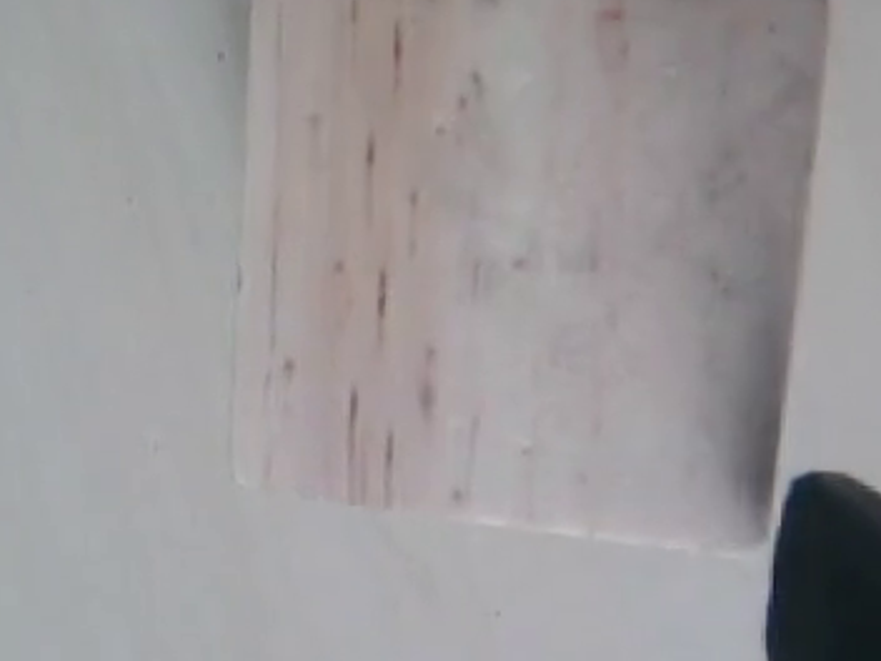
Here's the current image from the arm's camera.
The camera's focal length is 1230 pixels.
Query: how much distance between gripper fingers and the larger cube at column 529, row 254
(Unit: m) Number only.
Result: 0.037
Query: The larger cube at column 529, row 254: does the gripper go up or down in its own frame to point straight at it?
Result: up
